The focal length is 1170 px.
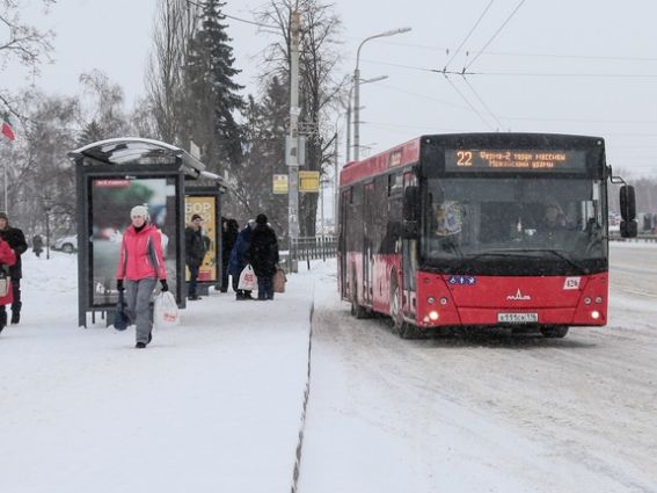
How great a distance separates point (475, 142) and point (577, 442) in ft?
24.6

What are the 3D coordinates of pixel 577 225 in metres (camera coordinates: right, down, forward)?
(3.14, -0.26, 14.74)

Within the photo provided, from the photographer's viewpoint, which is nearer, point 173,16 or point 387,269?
point 387,269

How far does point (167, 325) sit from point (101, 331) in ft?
8.32

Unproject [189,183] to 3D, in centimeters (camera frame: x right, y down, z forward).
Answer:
(-334, -150, 2798)

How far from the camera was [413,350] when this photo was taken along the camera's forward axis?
14.4 m

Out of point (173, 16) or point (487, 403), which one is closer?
point (487, 403)

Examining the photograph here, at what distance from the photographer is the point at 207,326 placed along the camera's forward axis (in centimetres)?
1645

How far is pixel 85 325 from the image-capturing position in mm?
16275

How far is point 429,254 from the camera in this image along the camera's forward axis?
14.6m

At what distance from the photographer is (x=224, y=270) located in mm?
28332

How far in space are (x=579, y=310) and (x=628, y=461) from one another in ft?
25.0

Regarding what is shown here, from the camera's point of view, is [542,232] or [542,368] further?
[542,232]

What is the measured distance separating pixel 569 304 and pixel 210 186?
11.7 m

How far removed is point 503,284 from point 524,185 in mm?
1313

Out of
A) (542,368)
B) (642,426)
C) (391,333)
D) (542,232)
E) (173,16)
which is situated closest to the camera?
(642,426)

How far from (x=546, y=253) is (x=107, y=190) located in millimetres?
6034

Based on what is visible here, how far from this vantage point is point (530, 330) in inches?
657

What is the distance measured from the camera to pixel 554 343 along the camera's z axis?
1542 centimetres

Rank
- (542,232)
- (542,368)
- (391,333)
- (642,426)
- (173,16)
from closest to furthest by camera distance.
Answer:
(642,426) < (542,368) < (542,232) < (391,333) < (173,16)

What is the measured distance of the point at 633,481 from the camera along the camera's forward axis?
6567 mm

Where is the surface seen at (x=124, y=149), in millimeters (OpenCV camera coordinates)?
(-2855, -1362, 16297)

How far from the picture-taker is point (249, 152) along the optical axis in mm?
71637
